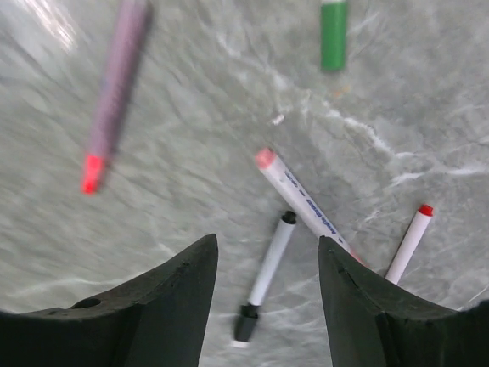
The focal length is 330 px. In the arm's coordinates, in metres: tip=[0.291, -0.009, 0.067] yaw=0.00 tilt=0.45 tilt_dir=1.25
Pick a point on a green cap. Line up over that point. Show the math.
Green cap: pixel (333, 27)
Spot straight below the gripper: (255, 190)
Gap right in the image ≈ 0.040 m
Gap up in the image ≈ 0.088 m
Image right, in the arm's axes = (cos(yaw), sin(yaw)) = (cos(0.00), sin(0.00)) = (1.000, 0.000)
Image up, in the arm's axes = (-sin(yaw), cos(yaw)) = (0.000, 1.000)
Move = gap right × image right + gap up × image up = 0.040 × (1.000, 0.000) + 0.088 × (0.000, 1.000) = (0.040, 0.088) m
Target = tip + move = (0.291, -0.009) + (0.040, 0.088) = (0.331, 0.079) m
Distance to move = √(0.040² + 0.088²) = 0.097 m
Lined up before the move (within 0.02 m)? 0.097 ≥ 0.02, so no
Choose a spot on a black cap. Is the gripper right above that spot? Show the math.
Black cap: pixel (248, 318)
Spot straight below the gripper: (255, 190)
Gap right in the image ≈ -0.009 m
Gap up in the image ≈ -0.092 m
Image right, in the arm's axes = (cos(yaw), sin(yaw)) = (cos(0.00), sin(0.00)) = (1.000, 0.000)
Image up, in the arm's axes = (-sin(yaw), cos(yaw)) = (0.000, 1.000)
Move = gap right × image right + gap up × image up = -0.009 × (1.000, 0.000) + (-0.092) × (0.000, 1.000) = (-0.009, -0.092) m
Target = tip + move = (0.291, -0.009) + (-0.009, -0.092) = (0.282, -0.101) m
Distance to move = √((-0.009)² + (-0.092)²) = 0.092 m
Lined up (within 0.02 m)? 0.092 ≥ 0.02, so no
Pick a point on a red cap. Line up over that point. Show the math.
Red cap: pixel (93, 163)
Spot straight below the gripper: (255, 190)
Gap right in the image ≈ -0.085 m
Gap up in the image ≈ 0.024 m
Image right, in the arm's axes = (cos(yaw), sin(yaw)) = (cos(0.00), sin(0.00)) = (1.000, 0.000)
Image up, in the arm's axes = (-sin(yaw), cos(yaw)) = (0.000, 1.000)
Move = gap right × image right + gap up × image up = -0.085 × (1.000, 0.000) + 0.024 × (0.000, 1.000) = (-0.085, 0.024) m
Target = tip + move = (0.291, -0.009) + (-0.085, 0.024) = (0.206, 0.015) m
Distance to move = √((-0.085)² + 0.024²) = 0.088 m
Lined up before the move (within 0.02 m)? 0.088 ≥ 0.02, so no
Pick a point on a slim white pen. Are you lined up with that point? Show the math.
Slim white pen: pixel (270, 165)
Spot straight below the gripper: (255, 190)
Gap right in the image ≈ 0.008 m
Gap up in the image ≈ 0.019 m
Image right, in the arm's axes = (cos(yaw), sin(yaw)) = (cos(0.00), sin(0.00)) = (1.000, 0.000)
Image up, in the arm's axes = (-sin(yaw), cos(yaw)) = (0.000, 1.000)
Move = gap right × image right + gap up × image up = 0.008 × (1.000, 0.000) + 0.019 × (0.000, 1.000) = (0.008, 0.019) m
Target = tip + move = (0.291, -0.009) + (0.008, 0.019) = (0.299, 0.010) m
Distance to move = √(0.008² + 0.019²) = 0.021 m
Lined up (within 0.02 m)? 0.021 ≥ 0.02, so no
